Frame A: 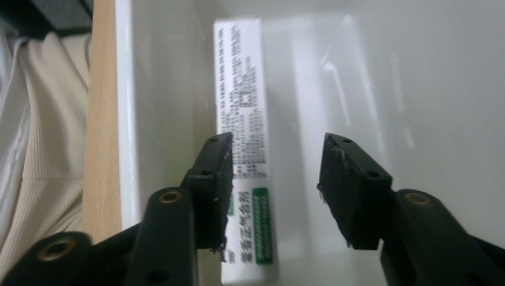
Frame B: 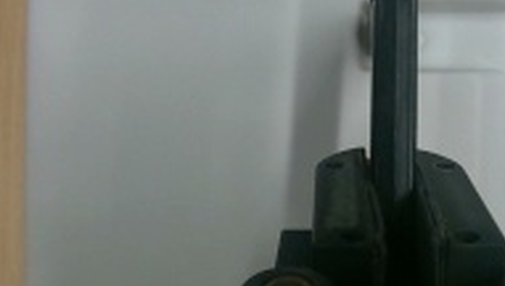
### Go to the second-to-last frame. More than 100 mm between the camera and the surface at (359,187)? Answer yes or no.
no

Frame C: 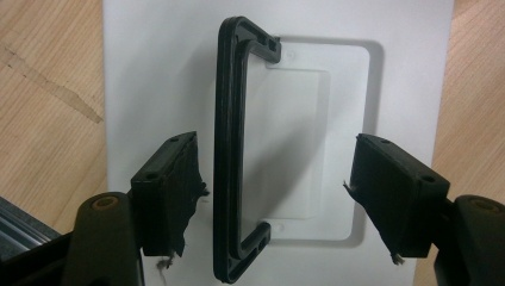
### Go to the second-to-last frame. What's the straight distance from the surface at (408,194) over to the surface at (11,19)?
The 3D distance between the surface at (408,194) and the surface at (11,19) comes to 288 mm.

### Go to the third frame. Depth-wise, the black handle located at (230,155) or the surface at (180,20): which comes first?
The nearer to the camera, of the black handle located at (230,155) and the surface at (180,20), is the black handle located at (230,155).

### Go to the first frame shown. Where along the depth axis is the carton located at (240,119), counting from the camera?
From the lens, the carton located at (240,119) is about 136 mm away.

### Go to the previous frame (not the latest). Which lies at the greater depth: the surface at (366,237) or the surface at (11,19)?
Of the surface at (366,237) and the surface at (11,19), the one sitting further away is the surface at (11,19).

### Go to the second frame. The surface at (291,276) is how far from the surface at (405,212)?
Taking depth into account, the surface at (405,212) and the surface at (291,276) are 26 mm apart.

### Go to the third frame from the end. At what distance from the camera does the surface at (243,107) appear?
The camera sees the surface at (243,107) at a depth of 137 mm.

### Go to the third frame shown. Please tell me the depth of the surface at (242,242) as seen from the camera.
The surface at (242,242) appears at a camera distance of 124 mm.

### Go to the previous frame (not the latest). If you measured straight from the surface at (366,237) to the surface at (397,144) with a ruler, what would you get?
The surface at (366,237) and the surface at (397,144) sit about 20 mm from each other.

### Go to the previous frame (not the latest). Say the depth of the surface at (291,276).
Relative to the camera, the surface at (291,276) sits at a depth of 75 mm.

